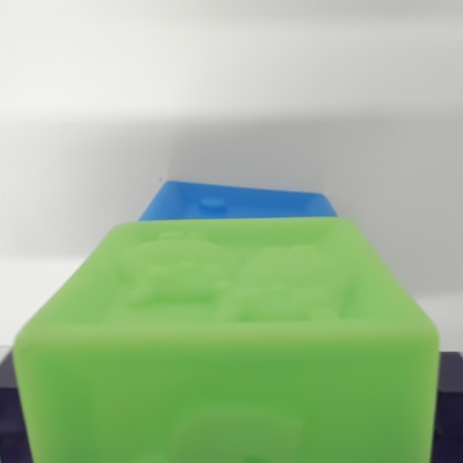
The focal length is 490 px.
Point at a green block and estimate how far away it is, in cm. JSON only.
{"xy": [205, 341], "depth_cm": 6.6}
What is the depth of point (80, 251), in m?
0.167
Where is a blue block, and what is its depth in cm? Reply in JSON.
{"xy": [179, 200], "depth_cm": 14.8}
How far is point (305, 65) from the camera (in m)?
0.149
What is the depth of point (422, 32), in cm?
14.6
